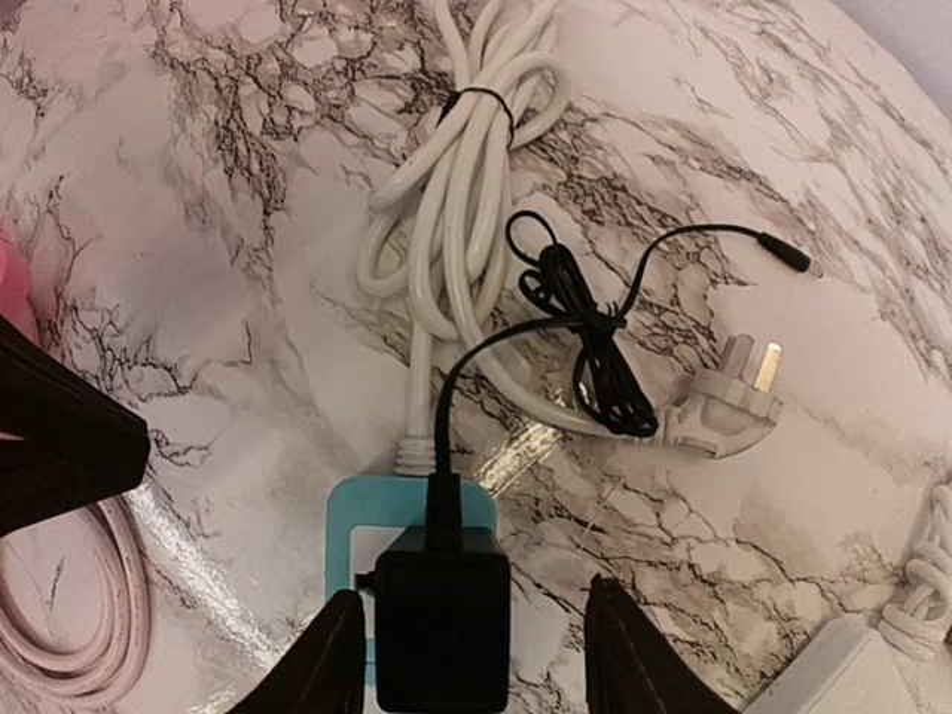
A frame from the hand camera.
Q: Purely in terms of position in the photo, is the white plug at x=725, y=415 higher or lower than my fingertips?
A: higher
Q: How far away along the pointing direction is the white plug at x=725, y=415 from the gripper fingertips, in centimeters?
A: approx. 6.7 cm
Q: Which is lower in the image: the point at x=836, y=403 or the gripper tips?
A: the gripper tips
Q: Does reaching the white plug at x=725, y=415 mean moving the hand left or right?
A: right
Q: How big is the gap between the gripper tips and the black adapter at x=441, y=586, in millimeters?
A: approx. 10 mm
